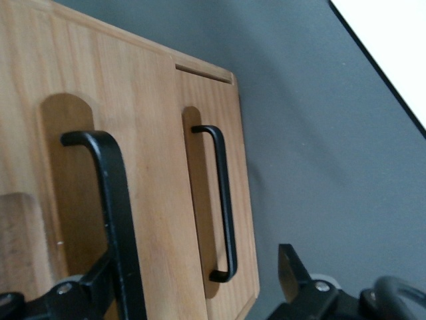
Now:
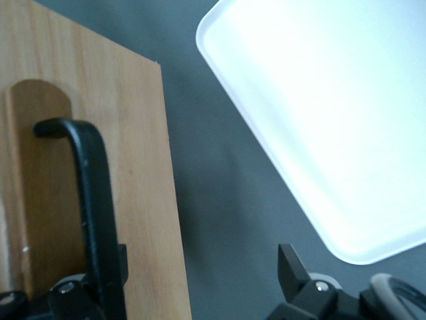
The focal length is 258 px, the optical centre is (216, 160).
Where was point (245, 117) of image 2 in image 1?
[390, 78]
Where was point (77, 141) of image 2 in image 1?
moved
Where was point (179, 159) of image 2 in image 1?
[288, 130]
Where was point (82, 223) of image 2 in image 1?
on the gripper
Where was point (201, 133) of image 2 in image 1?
[321, 100]
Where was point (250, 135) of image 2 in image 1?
[395, 102]
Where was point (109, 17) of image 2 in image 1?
out of view
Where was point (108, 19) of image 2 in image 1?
out of view
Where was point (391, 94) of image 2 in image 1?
out of view
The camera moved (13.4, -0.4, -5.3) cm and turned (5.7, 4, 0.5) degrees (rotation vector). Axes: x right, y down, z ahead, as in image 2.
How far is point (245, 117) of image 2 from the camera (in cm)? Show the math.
Same point in image 1: (390, 78)
Lens distortion: small
Corrected for the turn = (390, 78) rotated by (-5.7, -4, -0.5) degrees = (360, 107)
Shift in x = 360 − 245 = 115 px
Pixels from centre = 360 − 216 = 144 px
Depth = (focal length × move right − pixels from centre × move ahead) ÷ shift = (258 × 13.4 − 144 × (-5.3)) ÷ 115 = (3457.2 − (-763.2)) ÷ 115 = 4220.4 ÷ 115 = 36.7 cm
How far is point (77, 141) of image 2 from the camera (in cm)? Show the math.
Same point in image 1: it moved, so can't triangulate
Depth ≈ 10.7 cm
